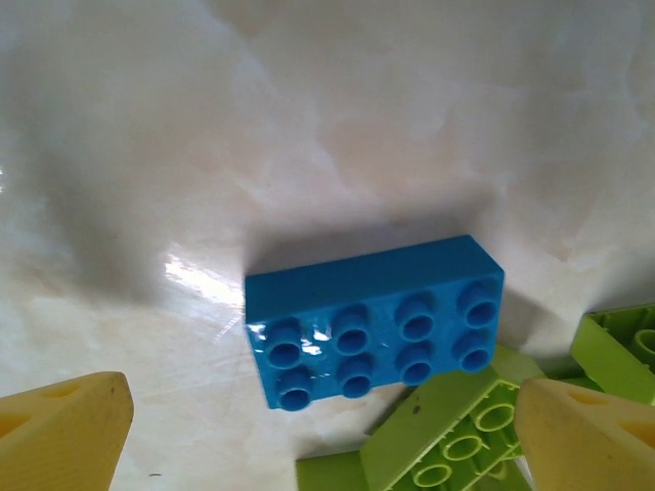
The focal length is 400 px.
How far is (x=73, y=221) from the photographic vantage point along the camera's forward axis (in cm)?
9.3

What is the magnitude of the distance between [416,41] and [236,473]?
6.16 inches

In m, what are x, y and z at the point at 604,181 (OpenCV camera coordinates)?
(0.079, -0.019, 0.112)

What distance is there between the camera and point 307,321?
0.321 feet

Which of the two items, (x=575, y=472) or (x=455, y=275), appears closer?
(x=575, y=472)

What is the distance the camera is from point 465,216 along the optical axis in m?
0.110

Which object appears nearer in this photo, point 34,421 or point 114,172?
point 34,421

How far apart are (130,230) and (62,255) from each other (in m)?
0.018

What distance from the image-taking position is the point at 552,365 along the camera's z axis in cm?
15.1

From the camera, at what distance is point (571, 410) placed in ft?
0.245

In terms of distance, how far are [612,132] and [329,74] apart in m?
0.077

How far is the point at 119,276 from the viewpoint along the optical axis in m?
0.102

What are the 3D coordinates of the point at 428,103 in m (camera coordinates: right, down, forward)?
(0.025, -0.033, 0.092)

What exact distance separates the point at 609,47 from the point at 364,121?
6.0 cm

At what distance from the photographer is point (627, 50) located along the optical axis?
93 mm

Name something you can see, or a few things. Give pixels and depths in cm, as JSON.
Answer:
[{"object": "blue brick", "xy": [374, 322], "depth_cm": 10.1}]

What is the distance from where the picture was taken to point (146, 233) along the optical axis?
0.320ft
